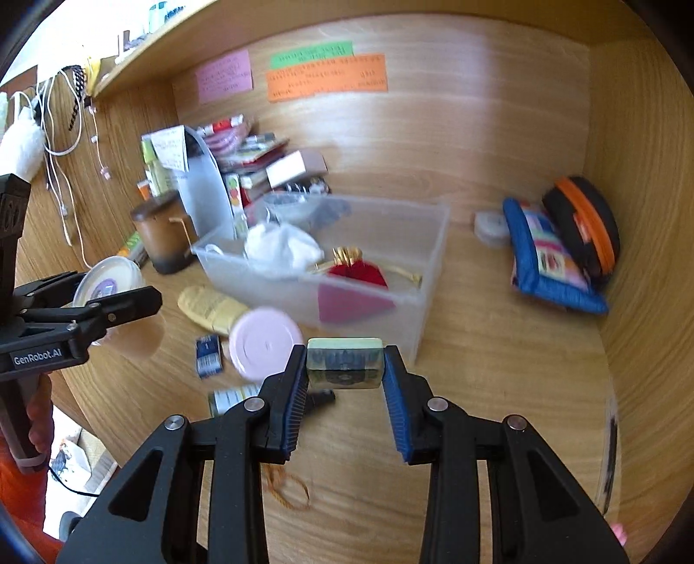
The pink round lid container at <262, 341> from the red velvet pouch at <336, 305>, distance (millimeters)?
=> 66
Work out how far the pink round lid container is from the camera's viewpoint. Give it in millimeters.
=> 196
